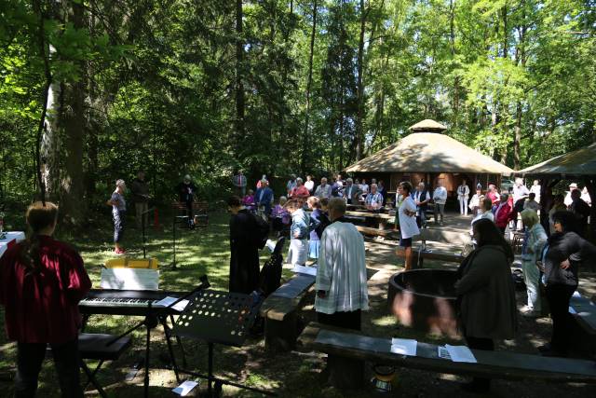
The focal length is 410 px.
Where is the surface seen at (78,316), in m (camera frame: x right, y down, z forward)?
(-1.65, 0.88, 3.05)

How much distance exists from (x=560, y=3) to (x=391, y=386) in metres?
25.1

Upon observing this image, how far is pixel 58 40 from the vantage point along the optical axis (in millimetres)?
3312

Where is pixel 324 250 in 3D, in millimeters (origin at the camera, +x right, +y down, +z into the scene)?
(268, 517, 4102)

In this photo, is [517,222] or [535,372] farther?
[517,222]

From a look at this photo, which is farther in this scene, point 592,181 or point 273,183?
point 273,183

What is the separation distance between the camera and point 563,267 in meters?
4.94

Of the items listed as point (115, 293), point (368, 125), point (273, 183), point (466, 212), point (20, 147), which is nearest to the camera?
point (115, 293)

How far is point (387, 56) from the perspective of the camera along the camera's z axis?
3394 centimetres

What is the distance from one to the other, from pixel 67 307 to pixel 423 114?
121 ft

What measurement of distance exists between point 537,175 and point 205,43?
15.2 meters

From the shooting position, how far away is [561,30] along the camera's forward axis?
72.6ft

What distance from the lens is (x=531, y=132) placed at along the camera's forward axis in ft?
111

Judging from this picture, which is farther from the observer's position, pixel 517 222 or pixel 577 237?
pixel 517 222

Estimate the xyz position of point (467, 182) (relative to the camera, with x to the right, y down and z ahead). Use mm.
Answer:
(9479, -940, 22781)

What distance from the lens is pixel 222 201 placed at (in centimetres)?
2141

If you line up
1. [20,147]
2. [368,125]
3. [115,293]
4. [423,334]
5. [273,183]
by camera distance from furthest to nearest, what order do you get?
[368,125] → [273,183] → [20,147] → [423,334] → [115,293]

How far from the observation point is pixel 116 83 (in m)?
13.6

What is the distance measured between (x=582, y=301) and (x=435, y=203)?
35.2 feet

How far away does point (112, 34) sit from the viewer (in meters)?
9.35

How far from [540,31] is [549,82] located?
3424 millimetres

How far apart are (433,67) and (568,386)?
113 ft

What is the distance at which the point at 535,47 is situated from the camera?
25.8 meters
